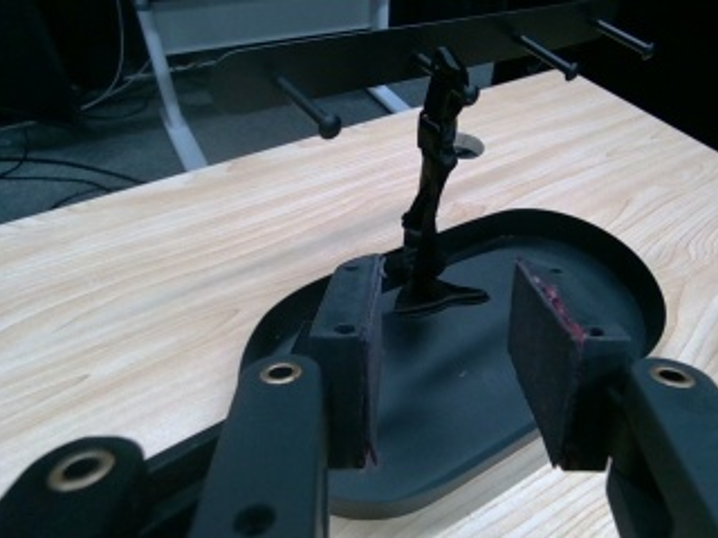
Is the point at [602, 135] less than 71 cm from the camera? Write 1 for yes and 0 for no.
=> 1
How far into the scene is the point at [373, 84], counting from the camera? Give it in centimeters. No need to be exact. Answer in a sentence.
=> That's 21 cm.
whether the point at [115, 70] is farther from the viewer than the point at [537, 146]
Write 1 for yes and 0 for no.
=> 1
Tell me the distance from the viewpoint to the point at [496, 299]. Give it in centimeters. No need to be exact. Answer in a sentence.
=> I'd estimate 35 cm.
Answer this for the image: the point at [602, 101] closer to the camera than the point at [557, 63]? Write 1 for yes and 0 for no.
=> 0
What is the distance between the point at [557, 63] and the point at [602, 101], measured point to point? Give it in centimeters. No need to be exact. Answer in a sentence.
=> That's roughly 42 cm.
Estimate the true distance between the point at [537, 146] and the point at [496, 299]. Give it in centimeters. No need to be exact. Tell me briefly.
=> 23 cm or so.
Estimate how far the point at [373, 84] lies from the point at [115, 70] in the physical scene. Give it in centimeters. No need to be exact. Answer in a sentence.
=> They're about 189 cm apart.
